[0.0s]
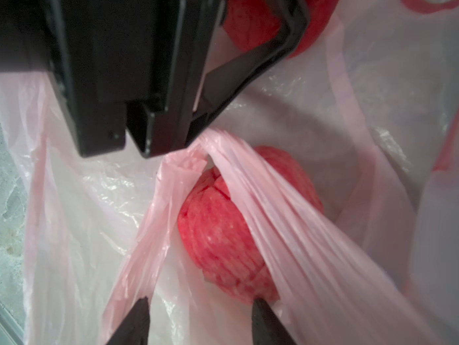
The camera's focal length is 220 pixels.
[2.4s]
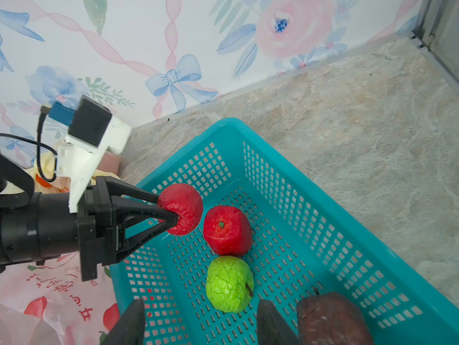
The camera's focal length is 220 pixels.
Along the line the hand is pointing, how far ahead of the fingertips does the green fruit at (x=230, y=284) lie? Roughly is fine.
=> 14 centimeters
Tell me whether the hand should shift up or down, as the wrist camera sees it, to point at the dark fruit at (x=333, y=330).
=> Down
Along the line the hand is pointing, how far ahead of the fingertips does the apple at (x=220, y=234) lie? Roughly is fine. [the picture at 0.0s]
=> 3 centimeters
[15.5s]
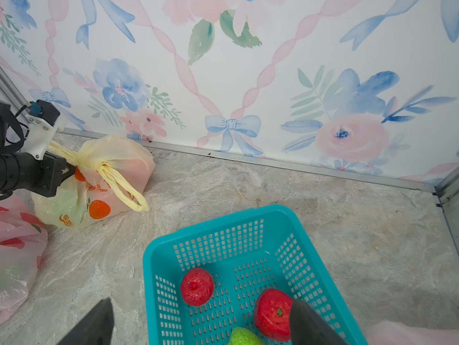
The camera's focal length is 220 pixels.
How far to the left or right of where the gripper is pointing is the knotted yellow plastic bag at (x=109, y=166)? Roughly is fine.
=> 21 centimeters left
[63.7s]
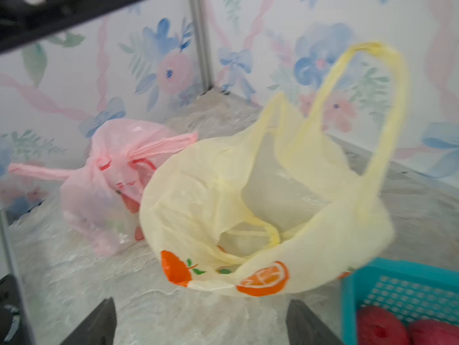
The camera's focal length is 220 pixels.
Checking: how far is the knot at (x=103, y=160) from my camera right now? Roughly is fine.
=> 41 centimeters
